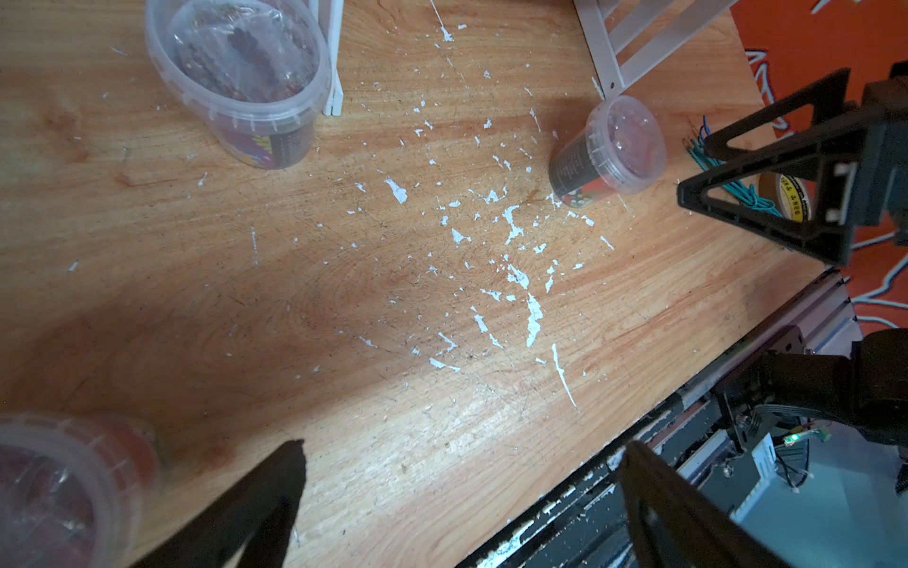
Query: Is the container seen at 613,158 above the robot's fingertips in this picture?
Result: yes
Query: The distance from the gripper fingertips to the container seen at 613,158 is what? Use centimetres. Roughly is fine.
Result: 21
